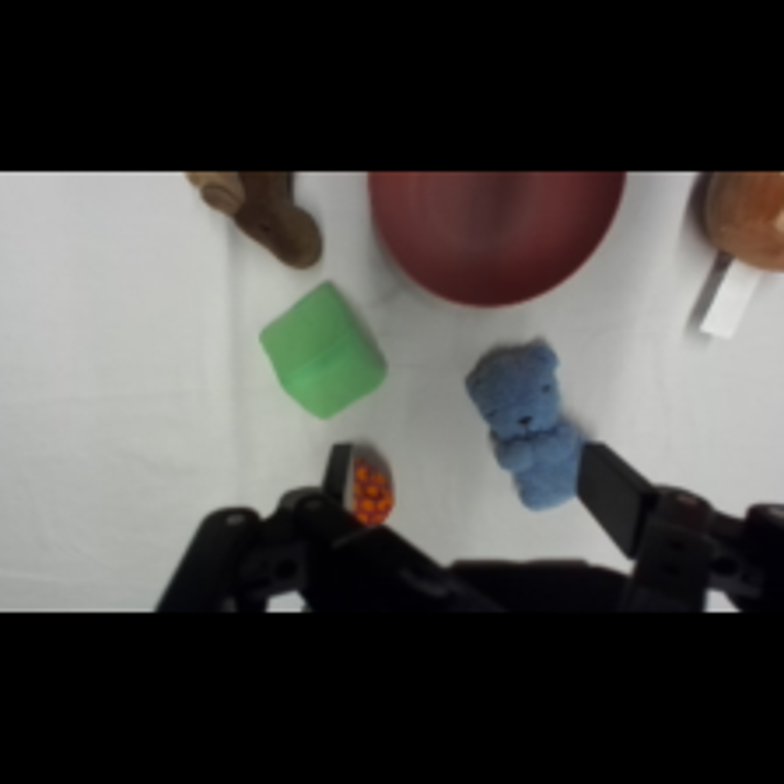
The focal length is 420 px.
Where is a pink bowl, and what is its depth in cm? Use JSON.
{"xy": [495, 229], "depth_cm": 34.5}
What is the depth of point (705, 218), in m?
0.347
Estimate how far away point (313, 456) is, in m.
0.413
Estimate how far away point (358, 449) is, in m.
0.410
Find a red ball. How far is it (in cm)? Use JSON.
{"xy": [372, 491], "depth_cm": 37.0}
